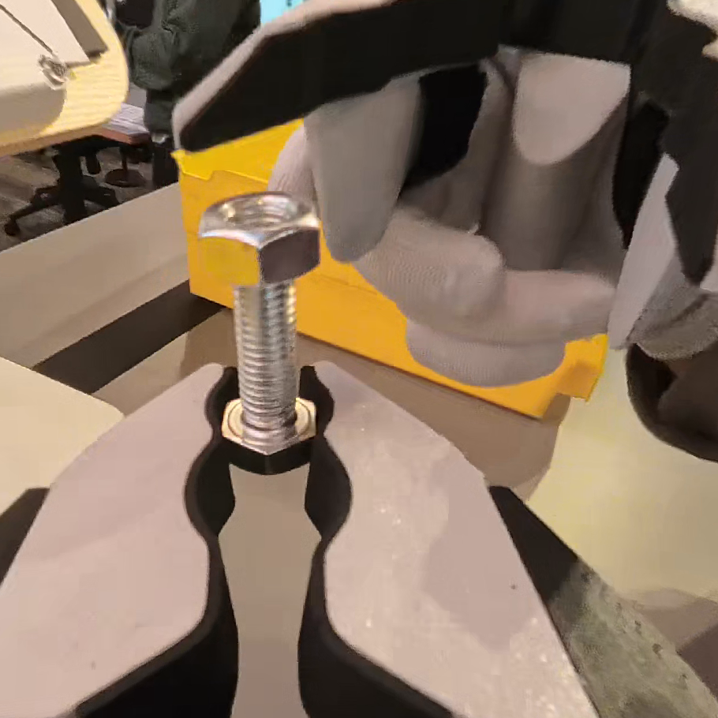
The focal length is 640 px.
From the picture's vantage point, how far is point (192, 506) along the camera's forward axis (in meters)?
0.085

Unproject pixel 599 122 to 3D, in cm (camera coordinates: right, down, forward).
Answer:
(5.8, -5.7, 17.9)

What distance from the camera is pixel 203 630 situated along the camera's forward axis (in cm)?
6.7

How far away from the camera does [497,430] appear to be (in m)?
0.412

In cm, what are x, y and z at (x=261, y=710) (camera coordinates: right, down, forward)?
(-3.7, 13.4, 22.4)

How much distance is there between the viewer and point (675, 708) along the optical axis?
6.6cm

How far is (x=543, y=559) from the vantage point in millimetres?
83

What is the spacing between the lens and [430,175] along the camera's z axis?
181 millimetres

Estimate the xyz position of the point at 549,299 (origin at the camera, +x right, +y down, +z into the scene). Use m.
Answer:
(0.050, -0.014, 0.185)

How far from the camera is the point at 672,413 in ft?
0.958

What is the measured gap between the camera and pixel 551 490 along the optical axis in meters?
0.372

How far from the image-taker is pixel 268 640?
25.0 centimetres
